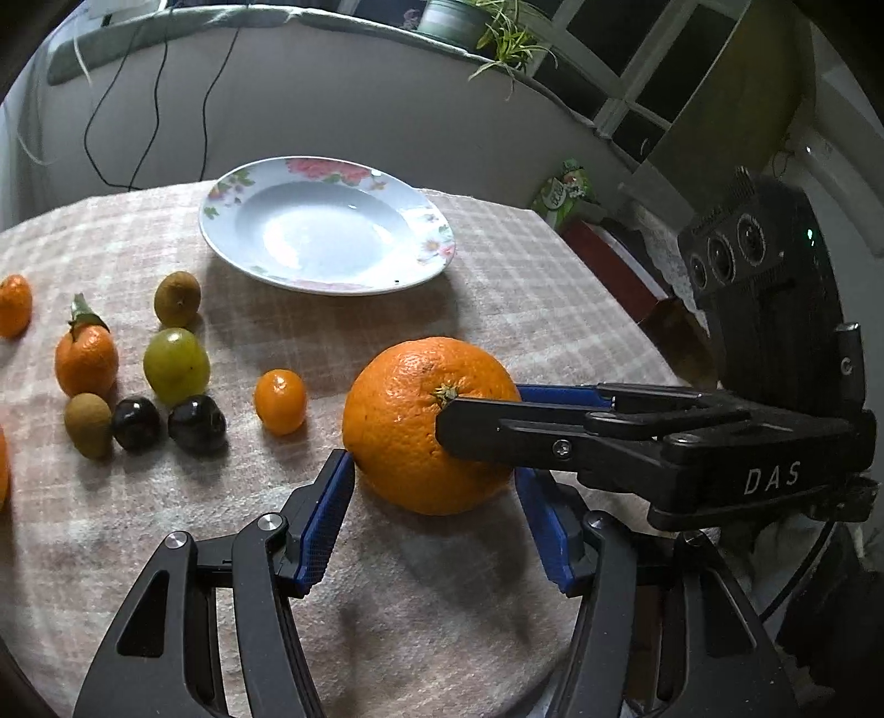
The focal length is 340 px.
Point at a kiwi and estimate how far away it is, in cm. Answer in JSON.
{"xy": [176, 300], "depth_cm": 13.2}
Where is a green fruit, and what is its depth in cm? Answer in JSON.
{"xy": [176, 362], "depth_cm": 11.1}
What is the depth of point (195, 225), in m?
0.19
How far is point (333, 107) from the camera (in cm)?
43.7
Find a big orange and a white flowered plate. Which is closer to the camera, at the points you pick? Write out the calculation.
Big orange: pixel (397, 397), depth ~ 11.3 cm
White flowered plate: pixel (320, 225), depth ~ 23.0 cm
Compare the depths: 11.3 < 23.0
Closer to the camera: big orange
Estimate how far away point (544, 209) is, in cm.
83.4
